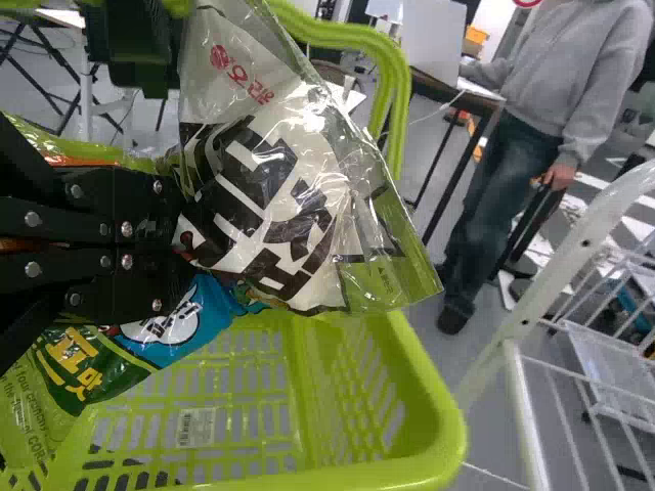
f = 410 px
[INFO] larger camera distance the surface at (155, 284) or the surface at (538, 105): surface at (538, 105)
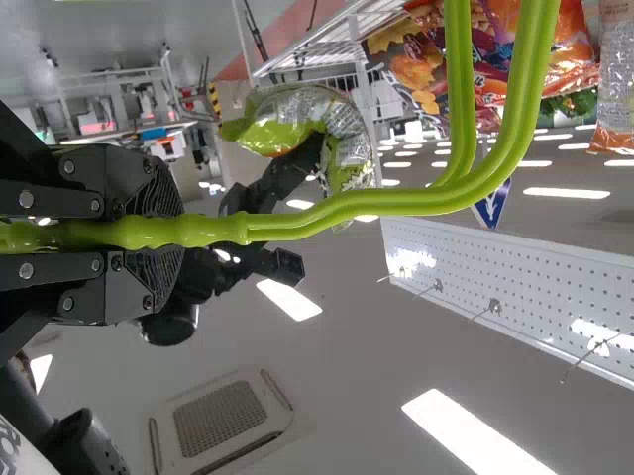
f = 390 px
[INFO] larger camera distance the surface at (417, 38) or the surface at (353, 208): surface at (417, 38)
